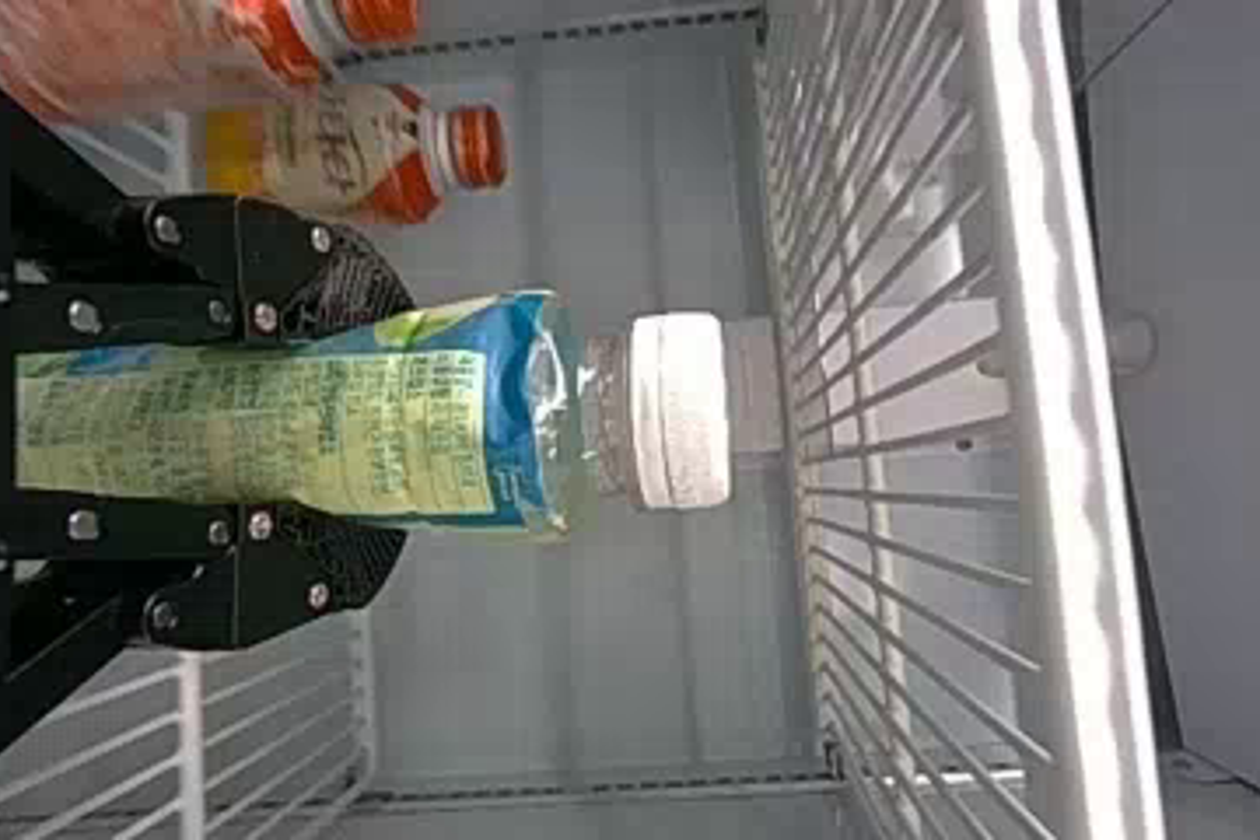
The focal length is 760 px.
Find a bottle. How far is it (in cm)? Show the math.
Location: (348, 152)
Opposite edges: (204, 154), (505, 154)
Size in pixels = 505 - 204 = 301 px
True size ≈ 13.1 cm
Depth = focal length · true size / size in pixels = 760 · 13.1 / 301 = 33.1 cm
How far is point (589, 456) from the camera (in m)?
0.152
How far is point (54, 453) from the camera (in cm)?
14.9
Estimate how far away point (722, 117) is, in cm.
50.1
